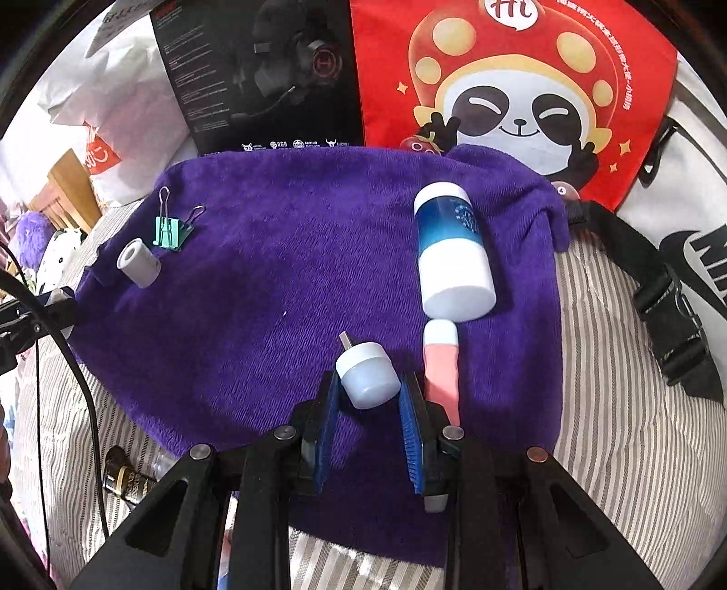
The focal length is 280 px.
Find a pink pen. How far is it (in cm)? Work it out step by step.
Location: (440, 332)
Edge pixels: (424, 372), (458, 372)
Apparent size = 458 - 424 = 34 px
Actual size ~ 1.5 cm
Distance from the camera = focal length * actual size / apparent size = 280 * 1.5 / 34 = 12.4 cm
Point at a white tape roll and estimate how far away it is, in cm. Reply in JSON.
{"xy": [137, 263], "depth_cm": 15.8}
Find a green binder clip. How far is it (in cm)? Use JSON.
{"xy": [170, 232], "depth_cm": 18.6}
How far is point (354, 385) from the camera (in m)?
0.110
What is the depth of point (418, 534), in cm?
8.9
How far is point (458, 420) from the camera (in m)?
0.108
